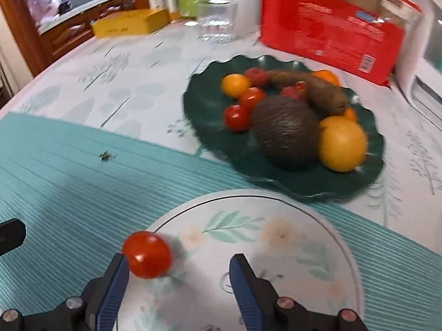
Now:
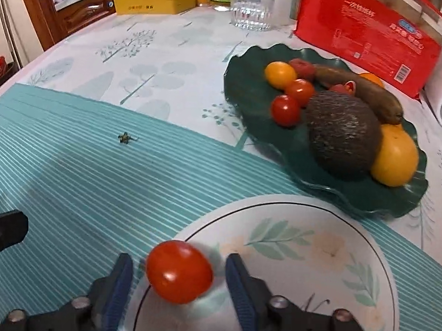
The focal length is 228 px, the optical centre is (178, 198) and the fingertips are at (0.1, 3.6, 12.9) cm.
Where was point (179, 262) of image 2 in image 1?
[146, 247]
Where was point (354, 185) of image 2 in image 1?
[301, 174]
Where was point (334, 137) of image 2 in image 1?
[271, 136]
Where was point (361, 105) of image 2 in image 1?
[297, 104]
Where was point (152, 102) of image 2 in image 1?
[127, 123]
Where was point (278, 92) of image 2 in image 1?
[233, 102]
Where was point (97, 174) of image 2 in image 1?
[84, 187]
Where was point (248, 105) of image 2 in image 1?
[204, 117]
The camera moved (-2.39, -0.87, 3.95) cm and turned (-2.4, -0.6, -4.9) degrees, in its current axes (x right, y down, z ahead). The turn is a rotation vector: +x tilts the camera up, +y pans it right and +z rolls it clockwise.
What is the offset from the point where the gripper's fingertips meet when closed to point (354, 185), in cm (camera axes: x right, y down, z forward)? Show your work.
In image 1: (301, 174)
Lens distortion: too large to triangulate
Depth ≈ 14.1 cm
Right of the camera ≈ 13.9 cm
Down from the camera ≈ -1.1 cm
From the fingertips = (right, down, depth) - fingertips = (13.9, -1.1, 14.1) - (0.1, 3.6, 12.9) = (13.8, -4.7, 1.2) cm
Would the fingertips close on that exact spot? no
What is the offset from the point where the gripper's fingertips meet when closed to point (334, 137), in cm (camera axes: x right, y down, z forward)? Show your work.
In image 1: (271, 136)
Lens distortion: too large to triangulate
Depth ≈ 12.5 cm
Right of the camera ≈ 10.6 cm
Down from the camera ≈ -4.2 cm
From the fingertips = (right, down, depth) - fingertips = (10.6, -4.2, 12.5) - (0.1, 3.6, 12.9) = (10.5, -7.8, -0.4) cm
Would the fingertips close on that exact spot? no
